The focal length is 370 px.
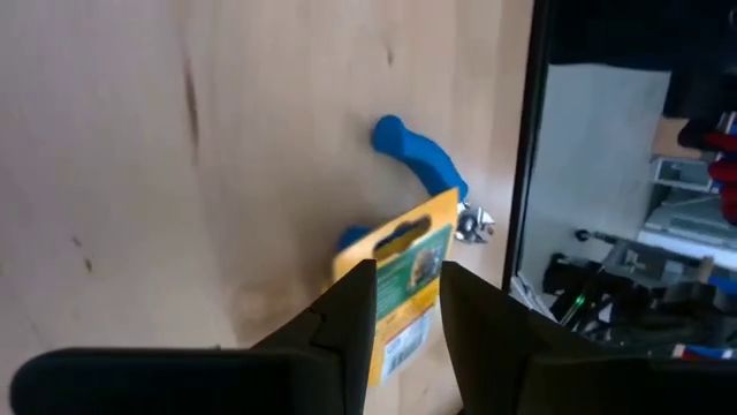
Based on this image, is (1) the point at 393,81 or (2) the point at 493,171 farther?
(2) the point at 493,171

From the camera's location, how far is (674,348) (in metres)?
0.478

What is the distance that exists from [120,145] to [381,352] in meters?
0.130

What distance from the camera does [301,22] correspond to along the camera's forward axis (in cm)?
13.2

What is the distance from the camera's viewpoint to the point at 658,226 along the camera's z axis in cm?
382.9

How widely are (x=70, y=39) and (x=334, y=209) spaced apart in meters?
0.104

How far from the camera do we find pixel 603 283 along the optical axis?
540mm

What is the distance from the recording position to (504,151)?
275 millimetres

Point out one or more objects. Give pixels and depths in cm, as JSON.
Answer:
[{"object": "box", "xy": [409, 289], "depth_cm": 16.6}]

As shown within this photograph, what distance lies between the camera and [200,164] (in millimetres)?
120

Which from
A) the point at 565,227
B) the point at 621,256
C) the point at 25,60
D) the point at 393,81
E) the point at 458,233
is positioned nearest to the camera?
the point at 25,60

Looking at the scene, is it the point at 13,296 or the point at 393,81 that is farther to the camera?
the point at 393,81

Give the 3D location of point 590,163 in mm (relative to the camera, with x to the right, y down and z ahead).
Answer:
(1654, -365, 2805)

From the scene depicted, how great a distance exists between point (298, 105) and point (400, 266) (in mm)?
75

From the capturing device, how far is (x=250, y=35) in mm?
121

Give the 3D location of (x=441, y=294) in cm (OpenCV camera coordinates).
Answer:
(1.9, 2.2, 10.1)

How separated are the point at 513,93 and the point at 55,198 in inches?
10.12

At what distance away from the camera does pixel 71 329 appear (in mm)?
105
